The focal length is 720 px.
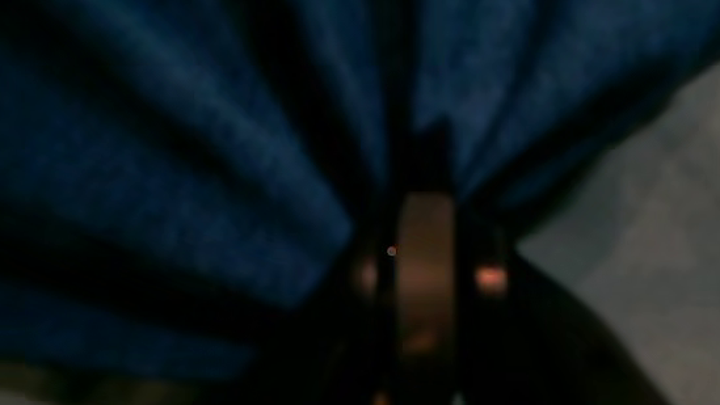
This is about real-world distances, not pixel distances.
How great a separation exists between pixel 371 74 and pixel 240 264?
0.131 feet

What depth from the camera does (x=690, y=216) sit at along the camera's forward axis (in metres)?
0.137

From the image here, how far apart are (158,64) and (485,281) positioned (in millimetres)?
73

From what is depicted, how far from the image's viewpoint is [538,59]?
12.0cm

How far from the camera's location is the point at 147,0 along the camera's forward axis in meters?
0.138

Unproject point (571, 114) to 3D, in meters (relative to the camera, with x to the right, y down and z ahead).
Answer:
(0.036, -0.015, 0.120)

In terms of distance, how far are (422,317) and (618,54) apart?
5.9cm

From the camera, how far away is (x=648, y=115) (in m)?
0.143

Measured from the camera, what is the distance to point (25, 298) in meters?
0.134

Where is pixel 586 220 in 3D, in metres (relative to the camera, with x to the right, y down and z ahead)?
(0.045, 0.004, 0.139)

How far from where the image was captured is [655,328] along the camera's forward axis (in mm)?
132

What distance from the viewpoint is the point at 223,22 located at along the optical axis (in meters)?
0.136

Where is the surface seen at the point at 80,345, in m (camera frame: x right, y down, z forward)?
(-0.049, 0.026, 0.131)

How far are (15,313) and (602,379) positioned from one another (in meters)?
0.107

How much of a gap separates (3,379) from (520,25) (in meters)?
0.113

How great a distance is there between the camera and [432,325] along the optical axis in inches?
3.70

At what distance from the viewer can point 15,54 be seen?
137 mm
